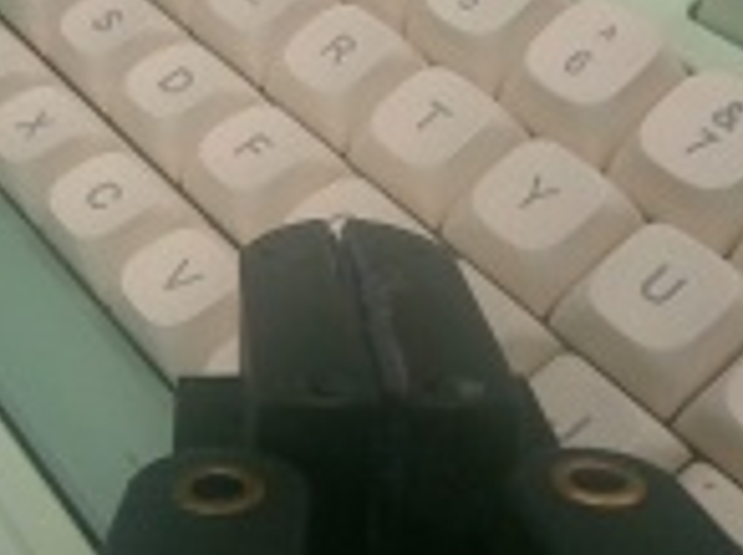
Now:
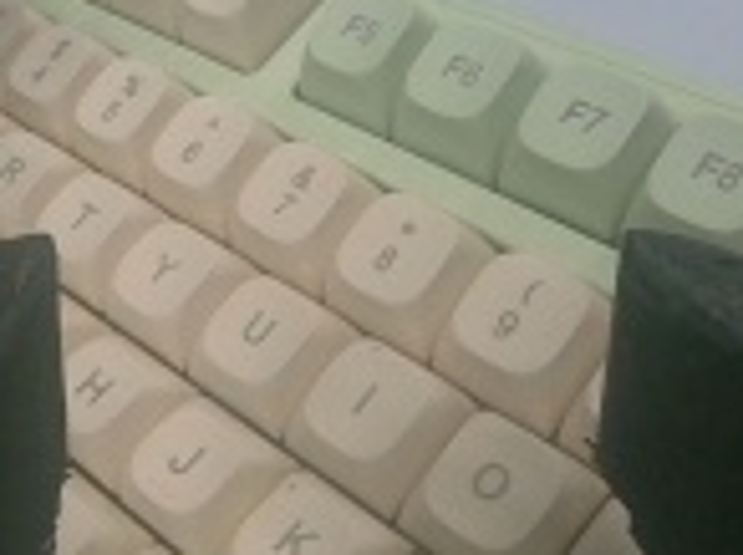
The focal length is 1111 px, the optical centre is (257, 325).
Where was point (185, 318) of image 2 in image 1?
[565, 256]
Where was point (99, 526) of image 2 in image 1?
hidden
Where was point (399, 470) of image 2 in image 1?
out of view
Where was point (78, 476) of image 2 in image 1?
hidden
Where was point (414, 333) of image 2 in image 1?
out of view
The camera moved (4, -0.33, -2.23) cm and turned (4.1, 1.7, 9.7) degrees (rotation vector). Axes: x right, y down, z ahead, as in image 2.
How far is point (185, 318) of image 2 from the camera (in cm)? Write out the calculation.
Same point in image 1: (565, 256)
Lens distortion: small
Without the rotation = (565, 256) rotated by (-4.1, -1.7, -9.7) degrees = (520, 288)
Shift in x = 520 − 185 = 335 px
Pixels from centre = 520 − 257 = 263 px
Depth = (focal length × move right − pixels from centre × move ahead) ÷ shift = (1111 × 4 − 263 × (-2.23)) ÷ 335 = (4444 − (-586.49)) ÷ 335 = 5030.49 ÷ 335 = 15.0 cm
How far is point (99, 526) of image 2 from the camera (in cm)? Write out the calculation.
Same point in image 1: hidden, so can't triangulate
Estimated depth ≈ 13.9 cm
